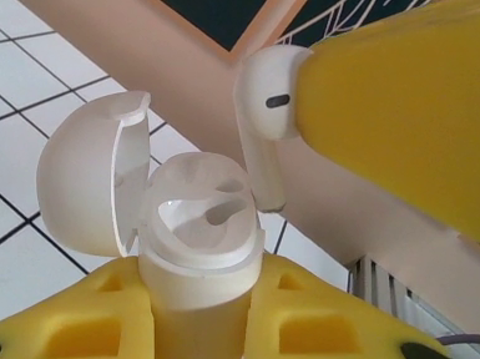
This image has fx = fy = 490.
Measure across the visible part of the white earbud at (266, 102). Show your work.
True size ≈ 2.6 cm
Edges: (253, 190), (276, 45)
Apparent size = √((276 − 253)² + (190 − 45)²) = 147 px
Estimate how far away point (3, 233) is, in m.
0.368
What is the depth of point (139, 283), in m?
0.077
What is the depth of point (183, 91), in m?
0.707
